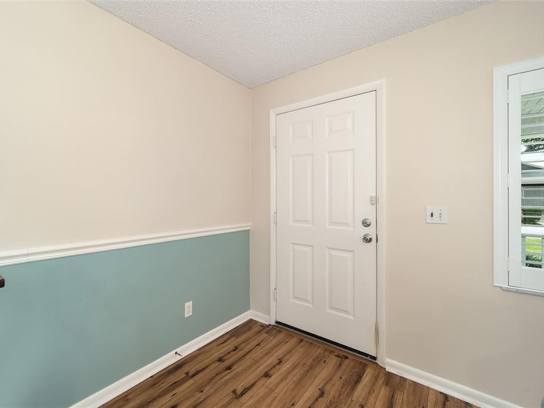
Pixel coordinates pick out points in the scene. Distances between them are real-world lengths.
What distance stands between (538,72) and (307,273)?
6.44 feet

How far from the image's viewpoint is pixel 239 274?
2.53 m

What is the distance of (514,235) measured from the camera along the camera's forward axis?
5.01ft

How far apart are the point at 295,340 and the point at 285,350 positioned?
0.17m

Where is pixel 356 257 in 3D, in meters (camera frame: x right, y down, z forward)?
(0.67, 0.42, 2.04)

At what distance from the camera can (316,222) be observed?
2.25m

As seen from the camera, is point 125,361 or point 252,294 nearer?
point 125,361

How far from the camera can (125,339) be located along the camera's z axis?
1.65m

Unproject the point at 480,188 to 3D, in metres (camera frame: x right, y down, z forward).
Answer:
(1.27, -0.10, 1.61)

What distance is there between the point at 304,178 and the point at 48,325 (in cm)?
200

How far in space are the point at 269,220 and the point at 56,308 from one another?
1699mm

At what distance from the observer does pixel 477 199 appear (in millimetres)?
1622

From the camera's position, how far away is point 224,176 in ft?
7.81

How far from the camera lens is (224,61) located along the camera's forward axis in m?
2.14

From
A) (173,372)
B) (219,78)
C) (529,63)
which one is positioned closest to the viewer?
(529,63)

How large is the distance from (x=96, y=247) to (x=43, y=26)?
49.2 inches

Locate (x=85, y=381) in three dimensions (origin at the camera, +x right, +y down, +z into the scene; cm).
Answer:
(-110, 105, 146)

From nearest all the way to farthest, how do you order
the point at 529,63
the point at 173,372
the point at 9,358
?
the point at 9,358 < the point at 529,63 < the point at 173,372

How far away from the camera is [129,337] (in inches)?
65.8

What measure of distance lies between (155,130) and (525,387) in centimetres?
278

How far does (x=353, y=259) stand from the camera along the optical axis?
2.06 meters

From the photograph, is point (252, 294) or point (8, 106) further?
point (252, 294)
